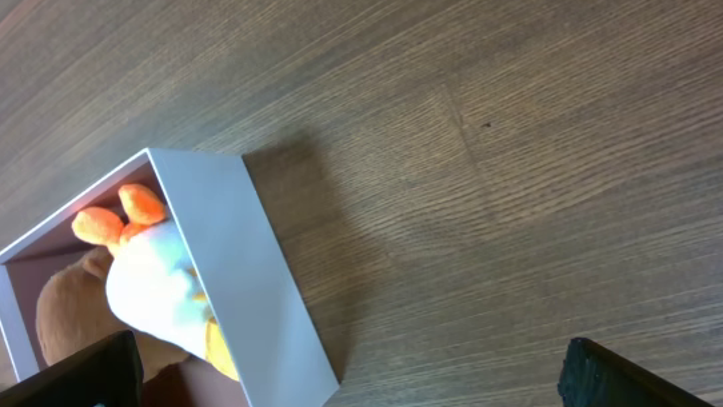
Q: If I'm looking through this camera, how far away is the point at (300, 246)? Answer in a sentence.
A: The point at (300, 246) lies at roughly 32.5 cm from the camera.
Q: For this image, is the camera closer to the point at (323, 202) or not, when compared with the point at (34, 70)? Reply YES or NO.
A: YES
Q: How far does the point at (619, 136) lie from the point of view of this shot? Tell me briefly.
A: The scene depth at the point at (619, 136) is 24.7 cm.
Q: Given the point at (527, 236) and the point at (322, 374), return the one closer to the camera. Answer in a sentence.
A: Of the point at (527, 236) and the point at (322, 374), the camera is closer to the point at (527, 236).
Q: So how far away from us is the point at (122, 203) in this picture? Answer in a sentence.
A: From the viewpoint of this photo, the point at (122, 203) is 28.8 cm away.
